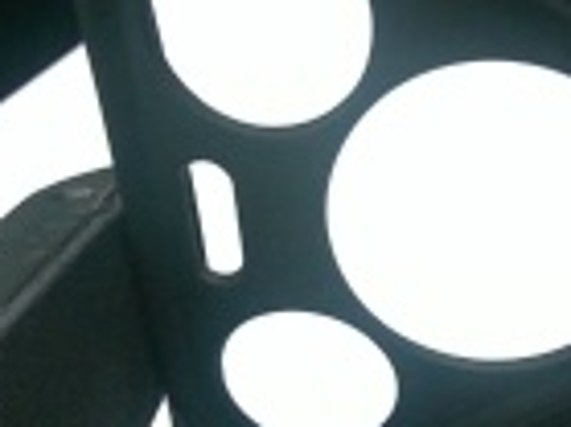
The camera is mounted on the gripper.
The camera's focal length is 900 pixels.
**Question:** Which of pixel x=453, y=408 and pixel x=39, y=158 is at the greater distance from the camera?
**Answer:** pixel x=39, y=158

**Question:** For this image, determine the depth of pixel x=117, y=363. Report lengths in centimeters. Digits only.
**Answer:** 8.8

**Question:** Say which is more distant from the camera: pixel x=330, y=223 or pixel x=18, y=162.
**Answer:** pixel x=18, y=162

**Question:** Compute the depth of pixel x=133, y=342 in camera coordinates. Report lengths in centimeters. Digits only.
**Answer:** 9.1

